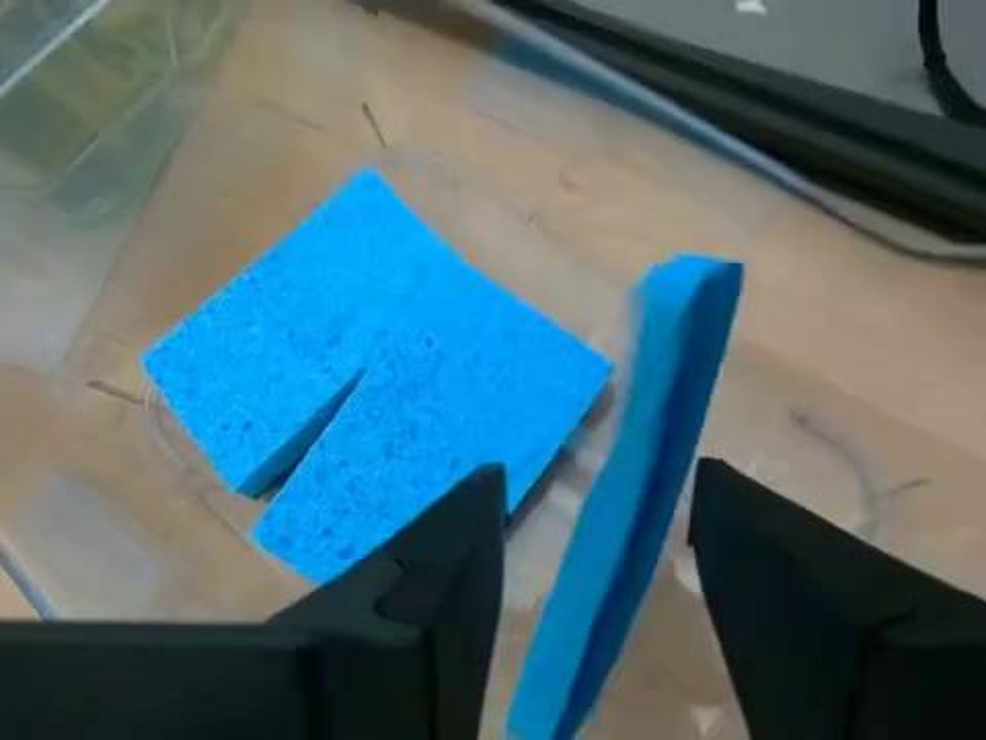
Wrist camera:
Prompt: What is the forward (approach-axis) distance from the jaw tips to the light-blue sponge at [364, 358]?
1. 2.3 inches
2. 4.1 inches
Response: 2

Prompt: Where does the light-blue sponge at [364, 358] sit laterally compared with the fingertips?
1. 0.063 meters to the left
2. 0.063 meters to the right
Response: 1

